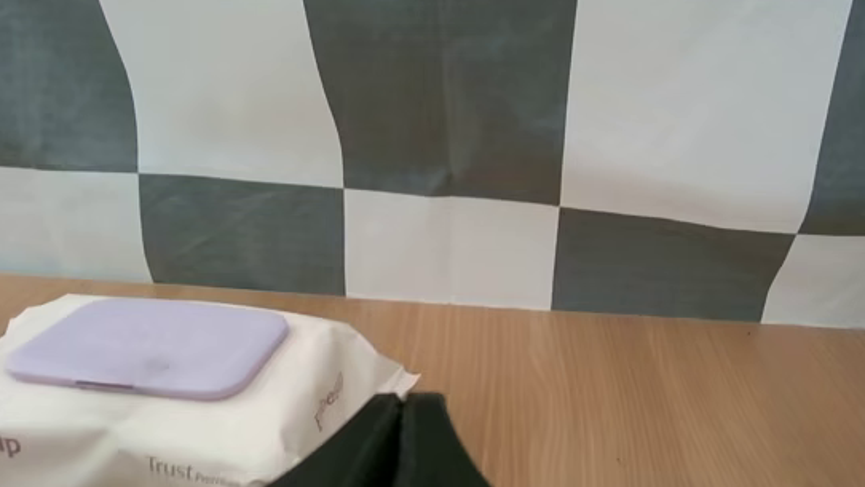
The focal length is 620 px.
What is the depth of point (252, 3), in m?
0.375
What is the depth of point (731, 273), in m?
0.442
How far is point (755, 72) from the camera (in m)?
0.365
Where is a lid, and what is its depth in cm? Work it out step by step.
Location: (147, 347)
Edge pixels: (41, 334), (269, 359)
Span in pixels = sqrt((269 - 41)^2 + (359 - 334)^2) = 229 px
Physical span: about 10.9 cm
Distance = focal length * physical span / span in pixels = 620 * 10.9 / 229 = 29.5 cm
